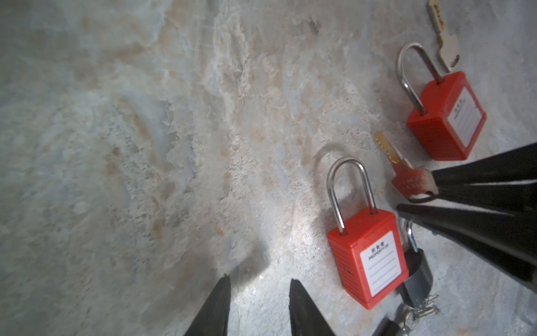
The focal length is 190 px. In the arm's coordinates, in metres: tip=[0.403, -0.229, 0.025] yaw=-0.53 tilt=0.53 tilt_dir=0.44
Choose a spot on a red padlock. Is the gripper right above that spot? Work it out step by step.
Red padlock: pixel (347, 262)
Spot straight below the gripper: (248, 271)
Error right in the picture ≈ 0.059 m
Error up in the picture ≈ 0.002 m
Picture right, in the arm's axes = (cos(yaw), sin(yaw)) = (cos(-0.53), sin(-0.53)) = (0.863, -0.506)
Picture up, in the arm's axes = (-sin(yaw), cos(yaw)) = (0.506, 0.863)
Move = error right × picture right + error up × picture up = 0.059 × (0.863, -0.506) + 0.002 × (0.506, 0.863) = (0.052, -0.028) m
Target = tip + move = (0.403, -0.229) + (0.052, -0.028) = (0.455, -0.257) m
Length of the move = √(0.052² + (-0.028)²) = 0.059 m
Lined up (within 0.02 m)? 0.059 ≥ 0.02, so no
